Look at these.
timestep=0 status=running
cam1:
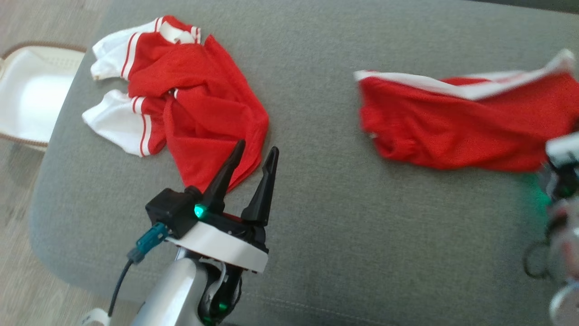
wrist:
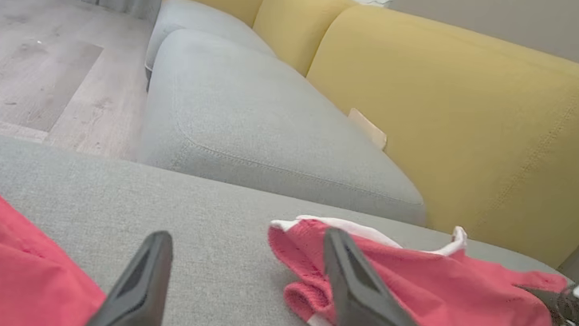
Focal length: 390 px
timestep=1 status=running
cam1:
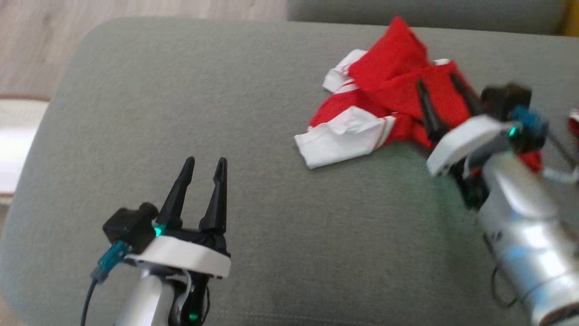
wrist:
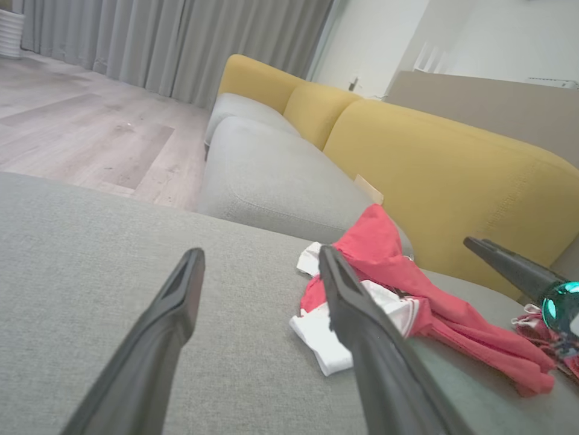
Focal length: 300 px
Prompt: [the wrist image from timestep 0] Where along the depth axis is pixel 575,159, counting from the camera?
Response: 0.747 m

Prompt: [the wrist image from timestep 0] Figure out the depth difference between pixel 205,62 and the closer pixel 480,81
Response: 0.175 m

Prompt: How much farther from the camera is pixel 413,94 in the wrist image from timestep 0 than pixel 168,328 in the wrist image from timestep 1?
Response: 0.986 m

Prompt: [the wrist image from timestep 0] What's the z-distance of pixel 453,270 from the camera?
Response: 0.322 m

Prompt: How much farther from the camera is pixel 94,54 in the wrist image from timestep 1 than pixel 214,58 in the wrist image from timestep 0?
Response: 1.880 m

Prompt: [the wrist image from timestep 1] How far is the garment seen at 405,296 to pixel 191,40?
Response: 3.698 m

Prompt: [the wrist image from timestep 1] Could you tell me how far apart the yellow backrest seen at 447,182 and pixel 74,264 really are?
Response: 0.898 m

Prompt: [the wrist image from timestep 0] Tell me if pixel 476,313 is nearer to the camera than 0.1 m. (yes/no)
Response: no

